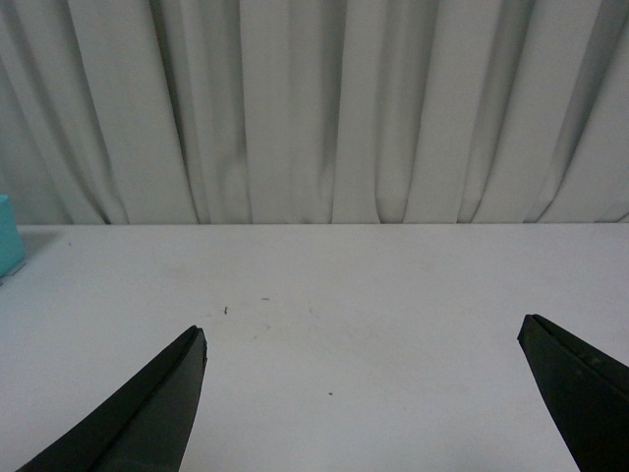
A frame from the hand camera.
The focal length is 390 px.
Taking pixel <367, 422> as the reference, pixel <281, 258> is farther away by 243 millimeters.
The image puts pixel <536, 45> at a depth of 497 millimeters.
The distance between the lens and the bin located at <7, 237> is 551 millimeters.
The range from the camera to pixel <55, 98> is 541 millimeters.
